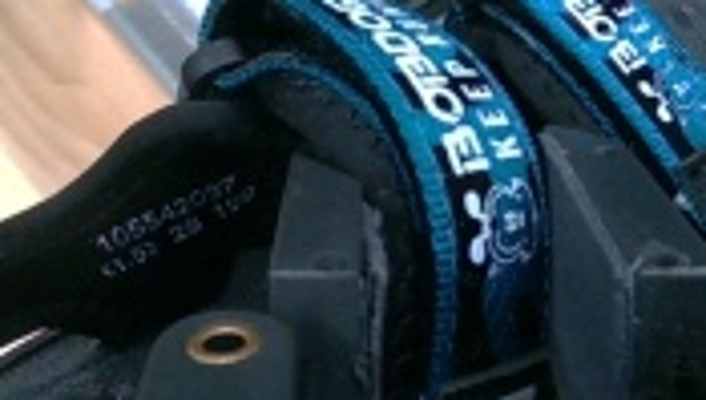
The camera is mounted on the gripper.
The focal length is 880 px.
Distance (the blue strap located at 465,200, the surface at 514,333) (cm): 1.6
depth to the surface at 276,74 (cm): 11.8
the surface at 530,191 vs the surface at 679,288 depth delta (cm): 2.2
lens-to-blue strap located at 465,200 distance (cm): 9.1
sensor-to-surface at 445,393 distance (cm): 9.2
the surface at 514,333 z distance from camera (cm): 9.5
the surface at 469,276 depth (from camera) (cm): 9.1
